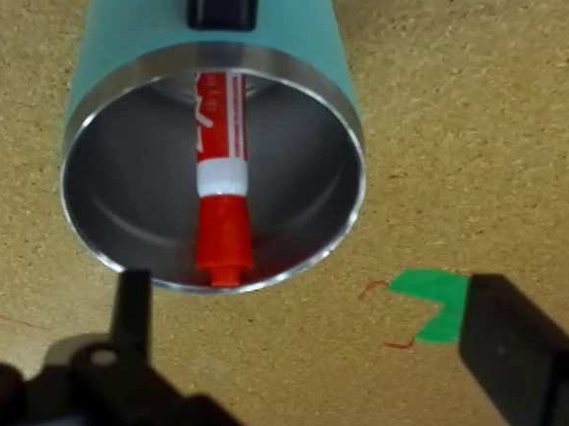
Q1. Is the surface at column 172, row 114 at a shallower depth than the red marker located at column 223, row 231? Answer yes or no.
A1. no

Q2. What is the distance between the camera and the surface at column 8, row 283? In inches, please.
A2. 15.4 inches

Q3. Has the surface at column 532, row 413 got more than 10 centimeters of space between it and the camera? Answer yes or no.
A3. yes

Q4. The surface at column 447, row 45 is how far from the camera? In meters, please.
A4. 0.305 meters

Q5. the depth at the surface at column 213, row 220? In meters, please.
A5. 0.223 meters

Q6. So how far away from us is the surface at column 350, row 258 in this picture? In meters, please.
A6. 0.394 meters

